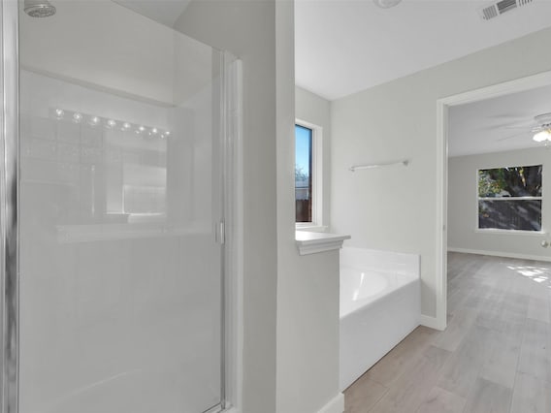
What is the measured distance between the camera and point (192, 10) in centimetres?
184

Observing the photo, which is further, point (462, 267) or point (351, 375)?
point (462, 267)

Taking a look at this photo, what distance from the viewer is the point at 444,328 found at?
253 centimetres

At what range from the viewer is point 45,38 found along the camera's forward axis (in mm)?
1059

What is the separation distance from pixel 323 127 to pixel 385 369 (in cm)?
254

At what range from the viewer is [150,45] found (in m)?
1.29

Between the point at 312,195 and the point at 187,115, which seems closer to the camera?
the point at 187,115

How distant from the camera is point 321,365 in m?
1.43

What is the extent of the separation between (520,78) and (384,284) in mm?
2010

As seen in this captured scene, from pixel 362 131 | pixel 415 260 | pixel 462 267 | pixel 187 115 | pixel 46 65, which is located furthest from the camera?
pixel 462 267

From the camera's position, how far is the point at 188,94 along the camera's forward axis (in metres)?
1.35

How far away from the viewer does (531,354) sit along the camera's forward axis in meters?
2.07

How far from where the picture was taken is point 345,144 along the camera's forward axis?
10.8 feet

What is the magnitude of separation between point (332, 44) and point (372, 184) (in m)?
1.48

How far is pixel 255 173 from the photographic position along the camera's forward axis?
1305mm

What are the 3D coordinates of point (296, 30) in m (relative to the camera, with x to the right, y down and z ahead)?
(0.16, -1.32, 2.09)

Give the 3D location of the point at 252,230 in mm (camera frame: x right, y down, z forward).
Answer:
(-107, 113, 1324)

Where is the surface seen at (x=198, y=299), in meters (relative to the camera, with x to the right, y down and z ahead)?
(-0.38, 0.45, 1.37)

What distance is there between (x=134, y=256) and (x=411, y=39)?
8.05 feet

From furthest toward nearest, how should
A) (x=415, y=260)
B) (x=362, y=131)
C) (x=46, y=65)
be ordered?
1. (x=362, y=131)
2. (x=415, y=260)
3. (x=46, y=65)

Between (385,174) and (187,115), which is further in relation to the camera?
(385,174)

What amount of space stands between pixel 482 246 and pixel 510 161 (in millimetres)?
1987

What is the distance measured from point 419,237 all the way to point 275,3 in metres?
2.34
